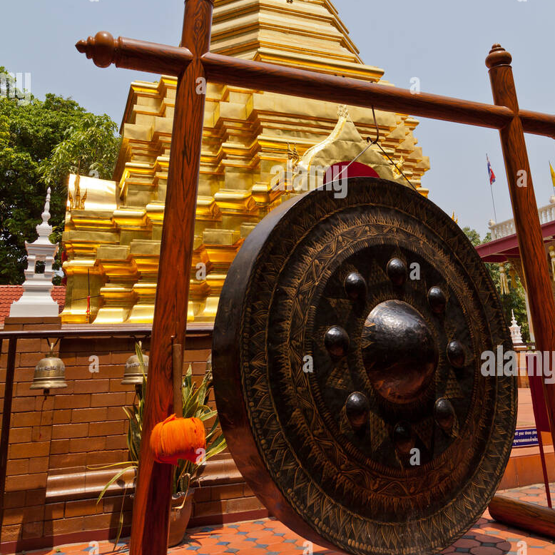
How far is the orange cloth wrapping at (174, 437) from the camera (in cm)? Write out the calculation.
Opposite edges: (149, 439), (206, 439)
Real size ≈ 22.1 cm
Apparent size = 206 − 149 = 57 px
Focal length ≈ 590 px
Distance = focal length × real size / apparent size = 590 × 22.1 / 57 = 228.8 cm
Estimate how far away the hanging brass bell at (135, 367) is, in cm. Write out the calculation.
Opposite edges: (141, 342), (132, 385)
Real size ≈ 33.5 cm
Apparent size = √((141 − 132)² + (385 − 342)²) = 44 px
Distance = focal length × real size / apparent size = 590 × 33.5 / 44 = 449.2 cm
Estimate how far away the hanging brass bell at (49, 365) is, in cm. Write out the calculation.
Opposite edges: (58, 340), (44, 394)
Real size ≈ 38.3 cm
Apparent size = √((58 − 44)² + (394 − 340)²) = 56 px
Distance = focal length × real size / apparent size = 590 × 38.3 / 56 = 403.5 cm
